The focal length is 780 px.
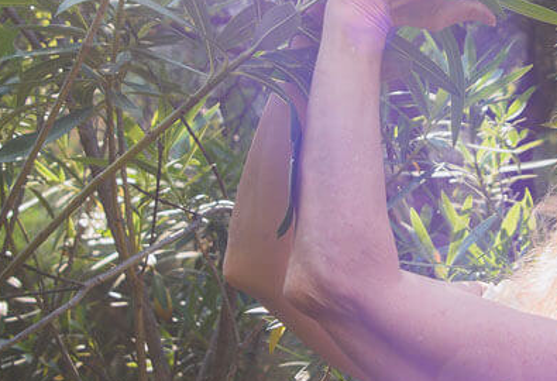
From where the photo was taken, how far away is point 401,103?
1452 mm

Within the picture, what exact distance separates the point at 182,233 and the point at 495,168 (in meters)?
0.91

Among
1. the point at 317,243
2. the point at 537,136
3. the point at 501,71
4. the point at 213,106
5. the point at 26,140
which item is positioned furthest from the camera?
the point at 537,136

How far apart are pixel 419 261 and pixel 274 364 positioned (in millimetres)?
859

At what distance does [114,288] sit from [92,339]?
277mm

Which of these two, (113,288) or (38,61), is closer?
(38,61)

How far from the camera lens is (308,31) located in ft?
2.87

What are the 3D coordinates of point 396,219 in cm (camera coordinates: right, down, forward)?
(27, 6, 175)

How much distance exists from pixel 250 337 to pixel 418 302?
0.90 meters

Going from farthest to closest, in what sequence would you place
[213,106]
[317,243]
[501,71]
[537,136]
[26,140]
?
[537,136]
[501,71]
[213,106]
[26,140]
[317,243]

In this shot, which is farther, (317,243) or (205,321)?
(205,321)

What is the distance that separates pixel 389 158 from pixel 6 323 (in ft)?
3.48

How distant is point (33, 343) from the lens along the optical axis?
199 cm

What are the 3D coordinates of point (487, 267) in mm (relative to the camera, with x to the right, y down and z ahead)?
(449, 164, 1628)

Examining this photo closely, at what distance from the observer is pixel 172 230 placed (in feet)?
5.87

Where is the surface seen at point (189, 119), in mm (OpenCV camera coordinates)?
(-175, -143, 1659)

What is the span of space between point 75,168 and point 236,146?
0.37 metres

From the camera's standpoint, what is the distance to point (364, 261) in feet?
2.56

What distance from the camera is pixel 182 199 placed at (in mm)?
1654

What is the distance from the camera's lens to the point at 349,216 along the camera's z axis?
781mm

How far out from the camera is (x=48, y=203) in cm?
184

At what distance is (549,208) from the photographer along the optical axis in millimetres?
1621

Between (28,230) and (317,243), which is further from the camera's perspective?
(28,230)
